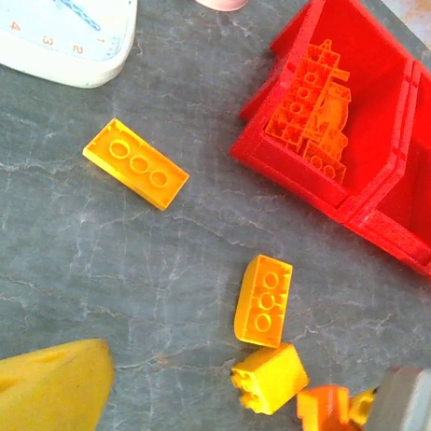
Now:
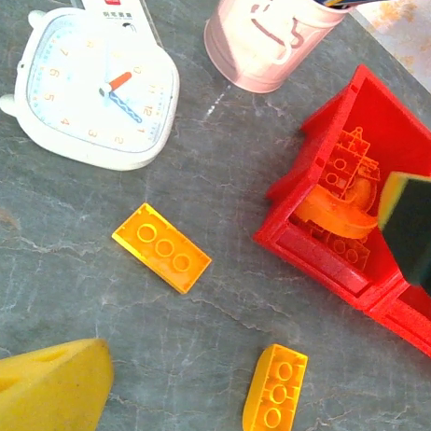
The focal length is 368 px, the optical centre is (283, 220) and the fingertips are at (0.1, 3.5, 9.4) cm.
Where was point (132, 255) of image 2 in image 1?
[106, 173]
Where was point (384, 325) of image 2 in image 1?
[365, 237]
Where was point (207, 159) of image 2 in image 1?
[175, 79]
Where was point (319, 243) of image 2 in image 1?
[297, 156]
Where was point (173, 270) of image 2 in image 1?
[150, 186]
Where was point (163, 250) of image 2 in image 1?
[138, 166]
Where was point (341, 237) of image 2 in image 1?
[318, 153]
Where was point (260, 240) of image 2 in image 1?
[237, 154]
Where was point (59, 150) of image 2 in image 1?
[13, 61]
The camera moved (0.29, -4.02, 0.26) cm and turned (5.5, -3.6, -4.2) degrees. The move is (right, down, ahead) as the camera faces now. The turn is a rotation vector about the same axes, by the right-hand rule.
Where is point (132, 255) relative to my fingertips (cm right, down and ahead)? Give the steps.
Same point in image 1: (106, 173)
Lens distortion: small
Without the rotation = (106, 173) rotated by (-5.5, 3.6, 4.2) degrees = (138, 198)
Disparity in y = 198 - 255 = -57 px
Pixels from centre = 198 - 220 = -22 px
Depth = (focal length × move down - pixels from centre × move ahead) / disparity = (368 × (-4.02) - (-22) × 0.26) / (-57) = (-1479.36 - (-5.72)) / (-57) = -1473.64 / (-57) = 25.9 cm
Right of the camera = (x - centre x) × depth / focal length = (132 - 283) × 25.9 / 368 = -10.6 cm
Down from the camera = (y - centre y) × depth / focal length = (255 - 220) × 25.9 / 368 = 2.5 cm
Offset = (right, down, depth) - fingertips = (-10.6, 2.5, 25.9) - (0.1, 3.5, 9.4) = (-10.7, -1.0, 16.5) cm
If I closed now, would that point be between the fingertips? no
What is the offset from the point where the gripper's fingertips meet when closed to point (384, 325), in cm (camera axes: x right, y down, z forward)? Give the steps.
Same point in image 1: (365, 237)
Lens distortion: small
Without the rotation = (365, 237) rotated by (-5.5, 3.6, 4.2) degrees = (388, 280)
Disparity in y = 280 - 325 = -45 px
Pixels from centre = 280 - 220 = 60 px
Depth = (focal length × move down - pixels from centre × move ahead) / disparity = (368 × (-4.02) - 60 × 0.26) / (-45) = (-1479.36 - 15.6) / (-45) = -1494.96 / (-45) = 33.2 cm
Right of the camera = (x - centre x) × depth / focal length = (384 - 283) × 33.2 / 368 = 9.1 cm
Down from the camera = (y - centre y) × depth / focal length = (325 - 220) × 33.2 / 368 = 9.5 cm
Offset = (right, down, depth) - fingertips = (9.1, 9.5, 33.2) - (0.1, 3.5, 9.4) = (9.0, 6.0, 23.8) cm
If I closed now, would that point be between the fingertips? no
